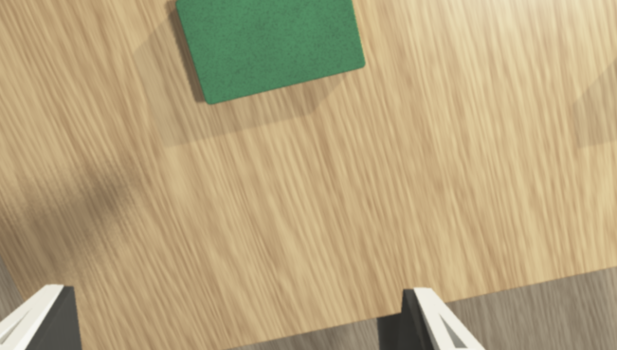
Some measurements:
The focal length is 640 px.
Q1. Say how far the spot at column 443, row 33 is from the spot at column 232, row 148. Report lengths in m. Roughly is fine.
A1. Approximately 0.16 m.

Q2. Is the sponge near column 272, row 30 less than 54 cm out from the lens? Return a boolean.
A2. True

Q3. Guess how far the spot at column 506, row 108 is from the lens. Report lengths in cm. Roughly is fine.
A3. Approximately 43 cm.

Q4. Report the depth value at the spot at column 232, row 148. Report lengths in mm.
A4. Approximately 447 mm.

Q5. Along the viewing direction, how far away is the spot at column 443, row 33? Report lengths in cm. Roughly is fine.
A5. Approximately 41 cm.

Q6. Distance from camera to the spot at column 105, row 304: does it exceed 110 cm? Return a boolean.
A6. False

